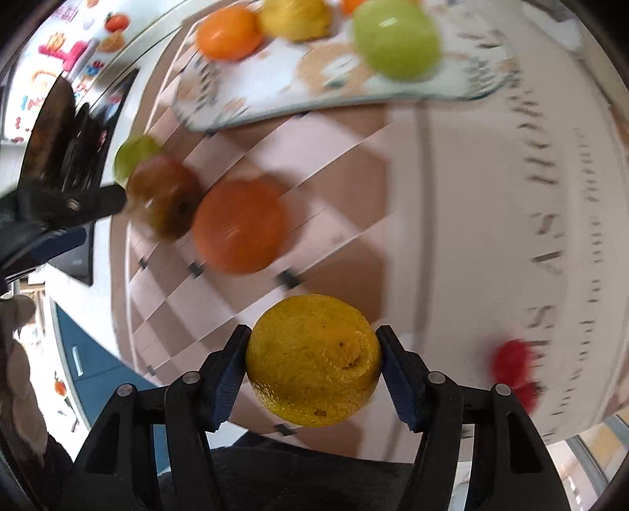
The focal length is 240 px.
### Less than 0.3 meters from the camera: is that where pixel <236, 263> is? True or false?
true

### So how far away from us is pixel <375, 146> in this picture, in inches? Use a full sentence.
The camera is separated from pixel <375, 146> by 5.3 inches.

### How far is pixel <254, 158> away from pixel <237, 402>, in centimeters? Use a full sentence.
Between pixel <254, 158> and pixel <237, 402>, the distance is 19.3 centimeters.

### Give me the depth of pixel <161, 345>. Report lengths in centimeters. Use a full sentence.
From where the picture was taken, pixel <161, 345> is about 20.0 centimeters away.

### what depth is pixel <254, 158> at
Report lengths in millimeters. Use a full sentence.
The camera is separated from pixel <254, 158> by 161 millimeters.

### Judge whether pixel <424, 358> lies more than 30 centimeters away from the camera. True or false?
false

